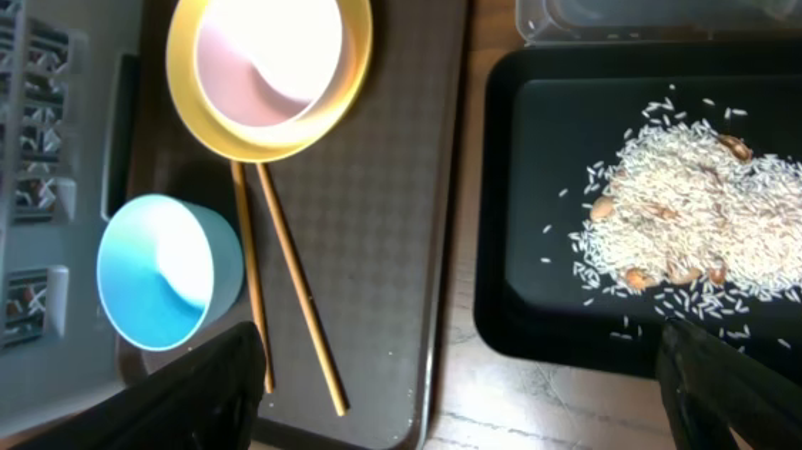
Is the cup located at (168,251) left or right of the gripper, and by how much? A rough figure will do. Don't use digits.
Left twenty-five centimetres.
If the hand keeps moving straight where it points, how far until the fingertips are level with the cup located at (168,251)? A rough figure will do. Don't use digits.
Twenty-seven centimetres.
